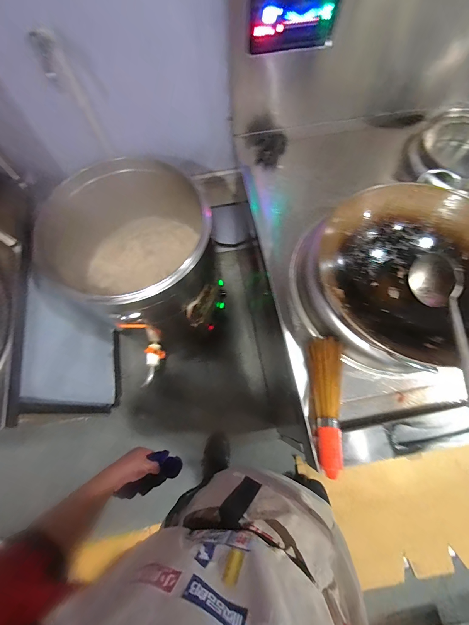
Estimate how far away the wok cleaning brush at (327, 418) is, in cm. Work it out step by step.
Edge pixels: (324, 338), (326, 476)
Actual span parallel to the image plane ≈ 32.1 cm
Apparent span = √((326 - 324)² + (476 - 338)²) = 138 px
Focal length ≈ 280 px
Distance from the camera = focal length × actual span / apparent span = 280 × 32.1 / 138 = 65.1 cm
